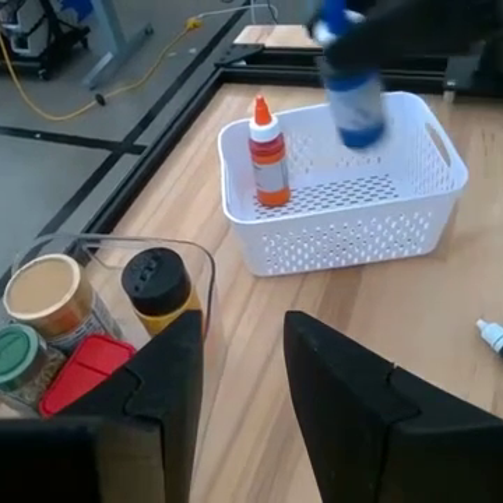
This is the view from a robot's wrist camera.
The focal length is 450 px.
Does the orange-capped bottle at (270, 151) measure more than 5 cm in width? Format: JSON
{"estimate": false}

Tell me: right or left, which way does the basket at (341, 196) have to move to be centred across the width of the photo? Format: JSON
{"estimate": "left"}

